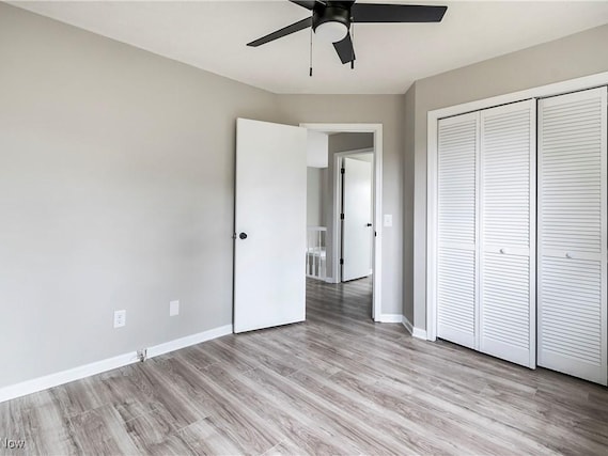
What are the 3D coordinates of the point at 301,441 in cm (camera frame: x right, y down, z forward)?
(-1, 105, 159)

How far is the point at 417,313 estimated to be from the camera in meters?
2.94

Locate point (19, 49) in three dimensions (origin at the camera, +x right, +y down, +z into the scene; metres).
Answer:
(-1.67, -1.05, 1.93)

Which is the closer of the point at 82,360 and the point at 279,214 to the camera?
the point at 82,360

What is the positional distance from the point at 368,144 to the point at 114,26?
135 inches

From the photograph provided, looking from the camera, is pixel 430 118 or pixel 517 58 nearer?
pixel 517 58

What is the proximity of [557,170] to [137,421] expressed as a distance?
3043mm

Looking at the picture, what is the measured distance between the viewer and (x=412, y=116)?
3021 mm

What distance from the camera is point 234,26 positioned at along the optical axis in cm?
214

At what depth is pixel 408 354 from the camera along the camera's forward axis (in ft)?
8.47

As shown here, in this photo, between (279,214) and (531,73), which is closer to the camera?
(531,73)

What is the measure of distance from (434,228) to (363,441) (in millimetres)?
1832

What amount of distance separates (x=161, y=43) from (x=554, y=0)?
2.50 m

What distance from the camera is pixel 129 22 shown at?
6.92 feet

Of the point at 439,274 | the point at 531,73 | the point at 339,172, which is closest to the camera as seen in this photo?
the point at 531,73

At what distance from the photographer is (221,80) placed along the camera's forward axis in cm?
292

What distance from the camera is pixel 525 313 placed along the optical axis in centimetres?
235

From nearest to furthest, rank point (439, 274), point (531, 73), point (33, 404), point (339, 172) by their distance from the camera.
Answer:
point (33, 404), point (531, 73), point (439, 274), point (339, 172)

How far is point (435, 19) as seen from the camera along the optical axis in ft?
5.26

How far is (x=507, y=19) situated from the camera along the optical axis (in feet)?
6.56

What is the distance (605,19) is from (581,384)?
232 centimetres

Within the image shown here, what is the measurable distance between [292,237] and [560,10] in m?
2.52

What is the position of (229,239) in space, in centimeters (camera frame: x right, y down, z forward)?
(-69, 11, 300)
